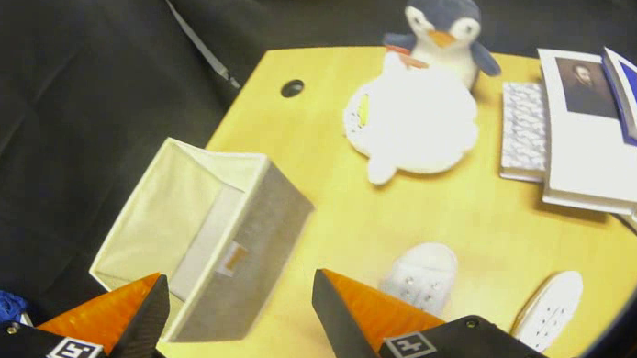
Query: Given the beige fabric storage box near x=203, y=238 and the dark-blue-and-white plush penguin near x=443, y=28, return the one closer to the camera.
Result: The dark-blue-and-white plush penguin
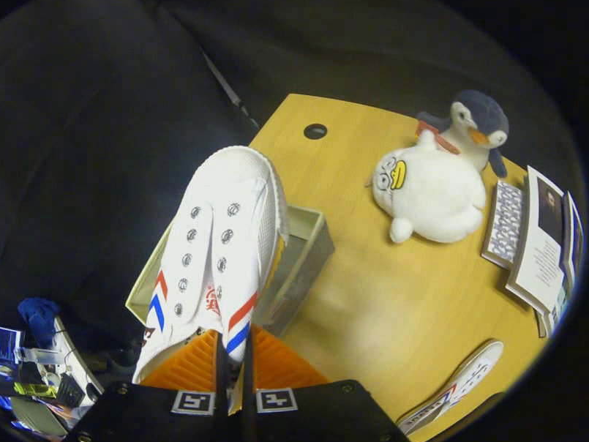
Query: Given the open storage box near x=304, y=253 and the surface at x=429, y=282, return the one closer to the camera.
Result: The open storage box near x=304, y=253
